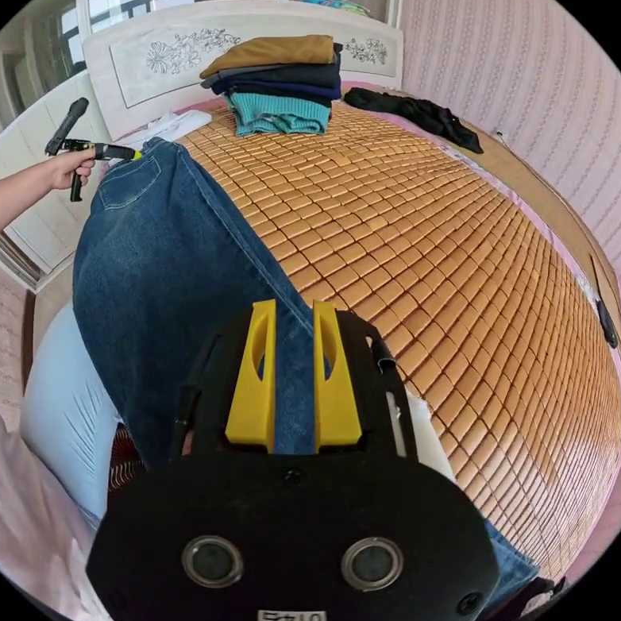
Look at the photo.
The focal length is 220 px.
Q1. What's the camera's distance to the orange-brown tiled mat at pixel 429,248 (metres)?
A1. 0.322 m

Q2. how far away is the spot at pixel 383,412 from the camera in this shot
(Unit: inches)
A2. 2.6 in

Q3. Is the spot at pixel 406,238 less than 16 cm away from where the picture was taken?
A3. no

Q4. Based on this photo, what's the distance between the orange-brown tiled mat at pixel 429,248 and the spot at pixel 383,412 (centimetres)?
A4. 33.4 cm

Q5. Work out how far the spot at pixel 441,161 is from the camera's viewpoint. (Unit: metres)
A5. 0.498 m

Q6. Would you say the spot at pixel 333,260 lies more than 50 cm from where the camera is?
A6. no

